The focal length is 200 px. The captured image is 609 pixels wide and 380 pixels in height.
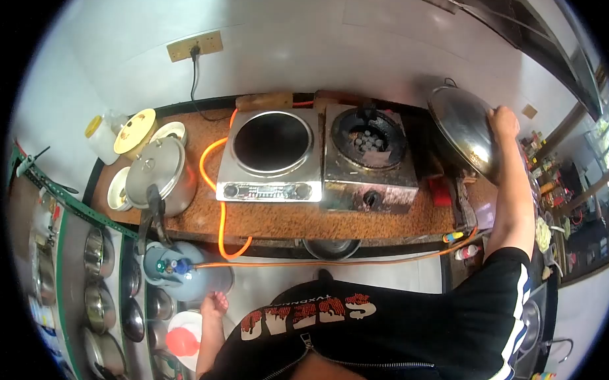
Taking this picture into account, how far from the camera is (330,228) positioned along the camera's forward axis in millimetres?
635

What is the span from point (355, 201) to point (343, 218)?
0.253ft

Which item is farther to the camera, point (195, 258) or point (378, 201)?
point (195, 258)

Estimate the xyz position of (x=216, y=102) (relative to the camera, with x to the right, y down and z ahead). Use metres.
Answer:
(-0.421, -0.410, 0.832)

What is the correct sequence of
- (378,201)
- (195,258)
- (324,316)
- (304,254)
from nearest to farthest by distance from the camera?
(324,316) < (378,201) < (195,258) < (304,254)

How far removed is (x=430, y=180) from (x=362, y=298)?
657 mm

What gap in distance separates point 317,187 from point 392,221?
289 millimetres

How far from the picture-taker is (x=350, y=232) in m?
0.628

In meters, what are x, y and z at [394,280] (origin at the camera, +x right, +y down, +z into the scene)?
(0.639, 0.656, 1.255)

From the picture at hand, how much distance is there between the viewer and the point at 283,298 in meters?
0.485

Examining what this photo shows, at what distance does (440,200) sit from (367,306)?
636 mm

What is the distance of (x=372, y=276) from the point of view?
1.274 meters

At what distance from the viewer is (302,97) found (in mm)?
1613

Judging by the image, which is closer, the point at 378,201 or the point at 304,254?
the point at 378,201

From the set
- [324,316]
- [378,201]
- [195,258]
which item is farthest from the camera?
[195,258]

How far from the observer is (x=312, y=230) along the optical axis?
0.633 m

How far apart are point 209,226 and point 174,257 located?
39.4 centimetres

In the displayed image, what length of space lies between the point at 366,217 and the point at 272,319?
478 mm

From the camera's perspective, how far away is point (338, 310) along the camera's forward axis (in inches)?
10.42

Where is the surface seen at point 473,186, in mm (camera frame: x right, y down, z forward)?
(792, -18, 714)

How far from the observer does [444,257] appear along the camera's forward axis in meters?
1.259

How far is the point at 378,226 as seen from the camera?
0.639 metres

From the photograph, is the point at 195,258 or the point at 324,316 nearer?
the point at 324,316
